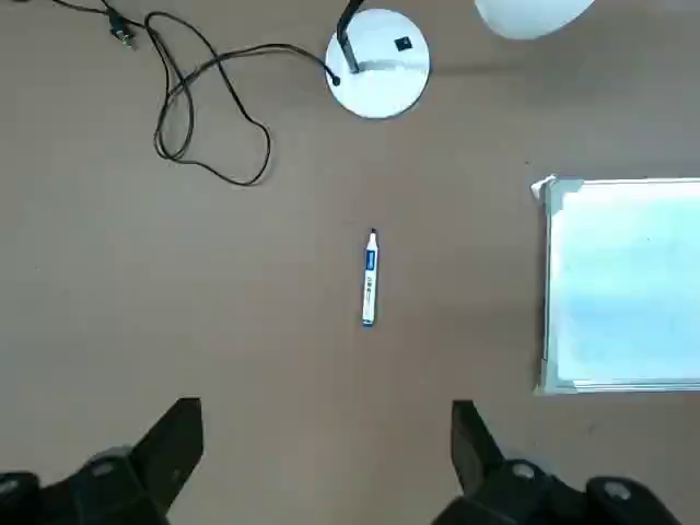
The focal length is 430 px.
To get the tool pointing straight at the marker, which way do I go and by how much in cm? Answer: 3.1 centimeters right / 1.9 centimeters up.
How far ahead of the fingertips is the marker, measured along the gripper's pointing direction in cm? Answer: Approximately 44.7 centimeters.
